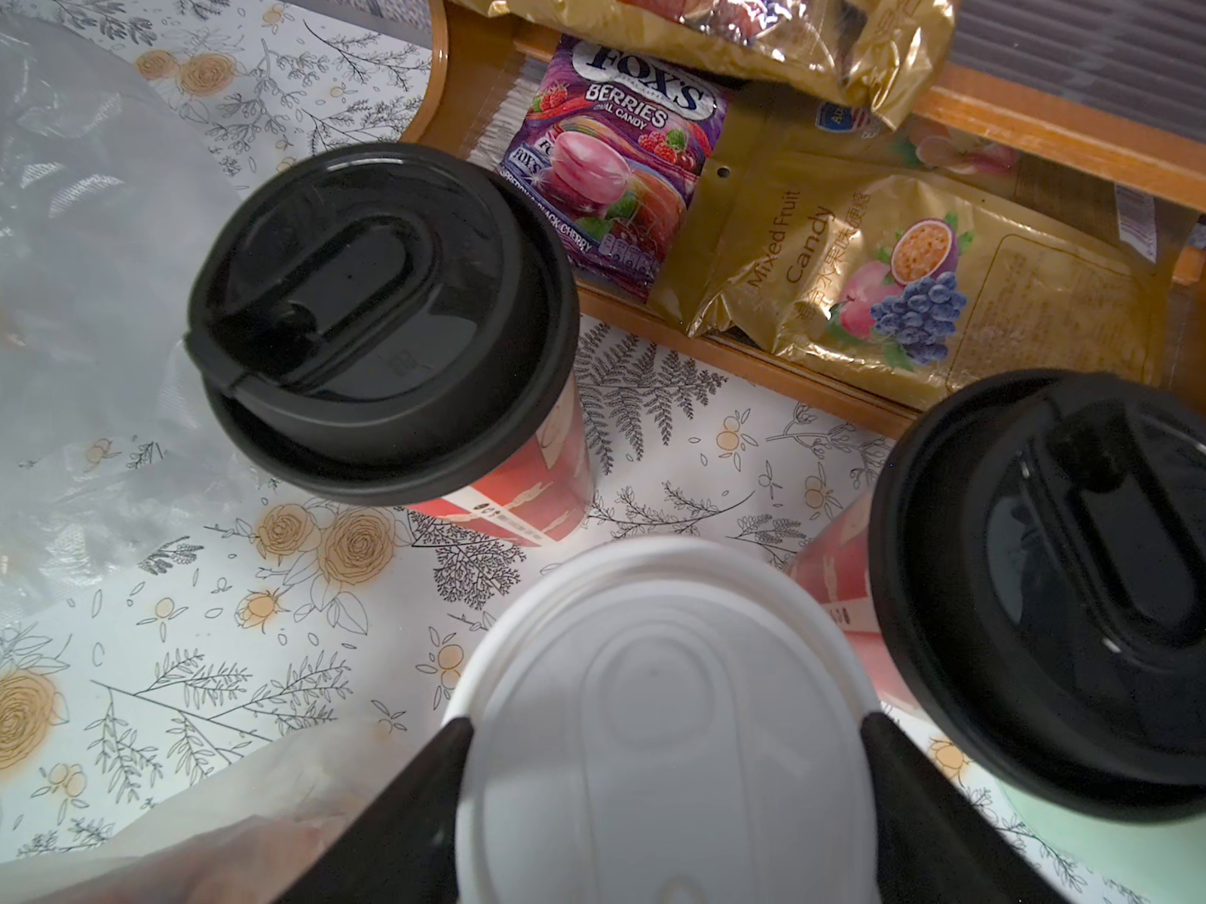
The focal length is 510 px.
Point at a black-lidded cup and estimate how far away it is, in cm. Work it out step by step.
Pixel: (378, 314)
Edge pixels: (366, 504), (447, 155)
Apparent size = sqrt((447 - 366)**2 + (504 - 155)**2) = 358 px
Real size ~ 8.0 cm
Depth = focal length * real size / apparent size = 510 * 8.0 / 358 = 11.4 cm
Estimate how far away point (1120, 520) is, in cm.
9.9
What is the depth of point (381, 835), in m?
0.07
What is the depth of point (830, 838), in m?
0.08
